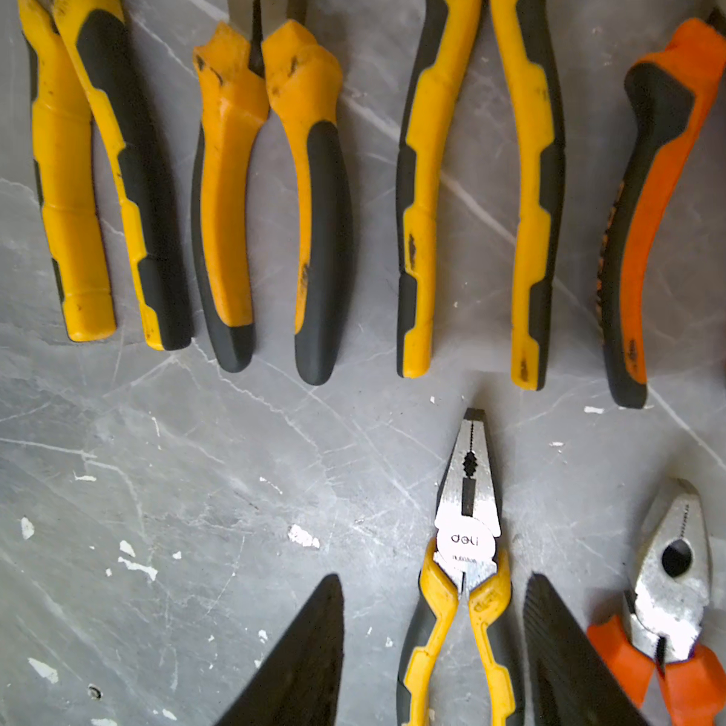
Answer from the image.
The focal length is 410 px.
Which side of the orange-handled pliers at <645, 641>, left or right in the camera view, faces away from the yellow-handled pliers at <84, 77>? Answer in JSON.

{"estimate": "right"}

To set a block down between the yellow-handled pliers at <84, 77> and the orange-handled pliers at <645, 641> in the image, which side of the yellow-handled pliers at <84, 77> should it go on, right or left? Answer in JSON.

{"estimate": "right"}

